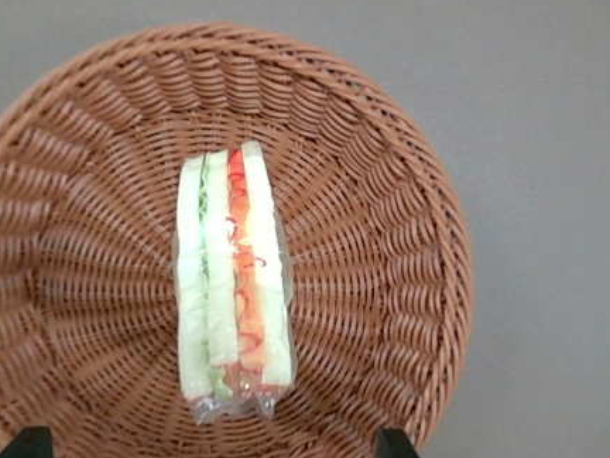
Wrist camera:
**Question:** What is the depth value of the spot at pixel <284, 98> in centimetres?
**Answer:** 31.9 centimetres

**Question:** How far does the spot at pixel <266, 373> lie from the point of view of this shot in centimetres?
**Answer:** 22.7 centimetres

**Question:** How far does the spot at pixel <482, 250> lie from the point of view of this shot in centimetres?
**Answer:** 36.5 centimetres

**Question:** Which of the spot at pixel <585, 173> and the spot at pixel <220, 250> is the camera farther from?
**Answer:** the spot at pixel <585, 173>

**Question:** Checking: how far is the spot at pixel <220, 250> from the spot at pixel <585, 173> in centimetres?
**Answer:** 25.5 centimetres

